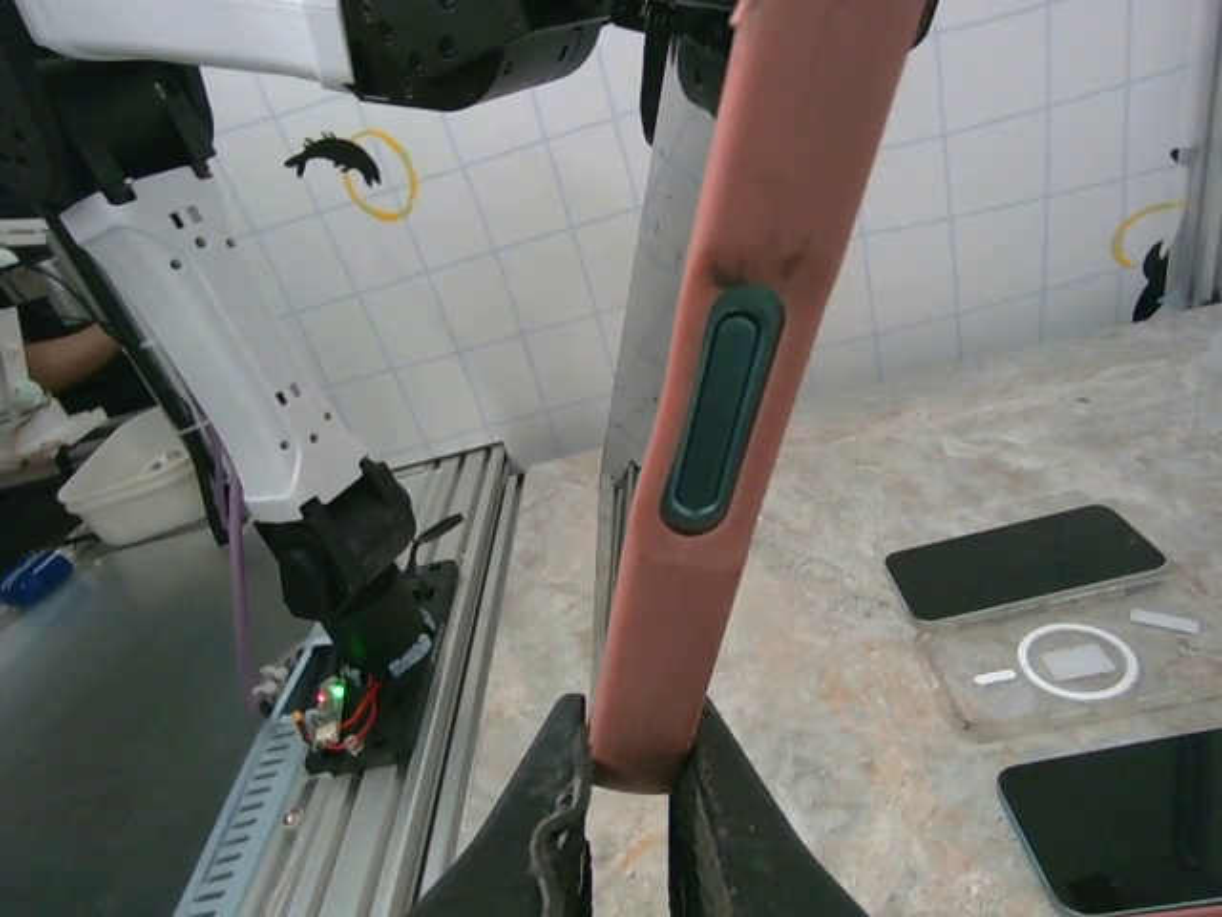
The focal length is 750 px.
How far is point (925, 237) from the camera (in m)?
0.722
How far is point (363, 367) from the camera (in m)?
0.769
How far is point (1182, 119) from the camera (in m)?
0.676
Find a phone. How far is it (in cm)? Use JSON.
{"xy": [1083, 549], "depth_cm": 44.7}
